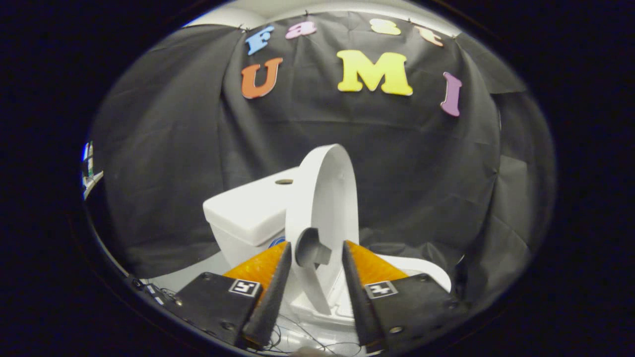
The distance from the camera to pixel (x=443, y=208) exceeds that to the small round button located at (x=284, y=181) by 17.0 in.
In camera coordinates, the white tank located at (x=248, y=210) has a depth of 7.9 in.
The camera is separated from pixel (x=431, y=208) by 33.0 in.
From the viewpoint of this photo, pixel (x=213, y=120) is 31.0 in away.
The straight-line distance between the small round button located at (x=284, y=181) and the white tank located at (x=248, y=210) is 6.5 in.
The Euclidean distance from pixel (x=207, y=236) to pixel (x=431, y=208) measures 61.5 in.
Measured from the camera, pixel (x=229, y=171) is 39.2 in away.
